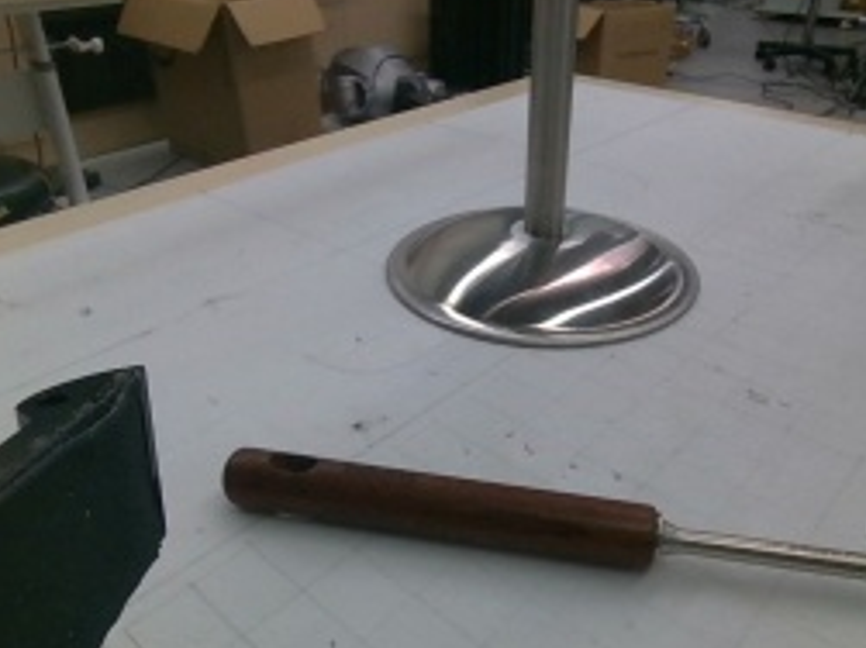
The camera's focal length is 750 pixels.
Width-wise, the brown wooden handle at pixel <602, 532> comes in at 1.7 centimetres.
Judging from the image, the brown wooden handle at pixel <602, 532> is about 12.5 centimetres long.
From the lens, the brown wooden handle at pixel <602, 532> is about 20.3 centimetres away.
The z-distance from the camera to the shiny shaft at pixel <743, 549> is 20.5 centimetres.
